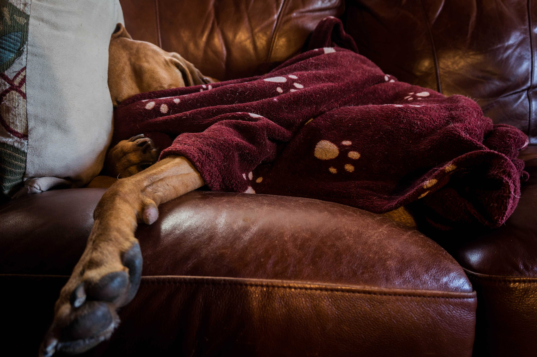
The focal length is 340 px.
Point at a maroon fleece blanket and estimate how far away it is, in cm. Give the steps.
Position in the image: (340, 137)
Endpoints: (121, 105), (520, 166)
Span in the image = √((520 − 121)² + (166 − 105)²) = 404 px
Real span ≈ 72.0 cm
Depth = focal length × real span ÷ span in the image = 340 × 72.0 ÷ 404 = 60.6 cm
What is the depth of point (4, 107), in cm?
48.6
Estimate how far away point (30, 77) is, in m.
0.504
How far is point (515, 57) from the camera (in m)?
0.904
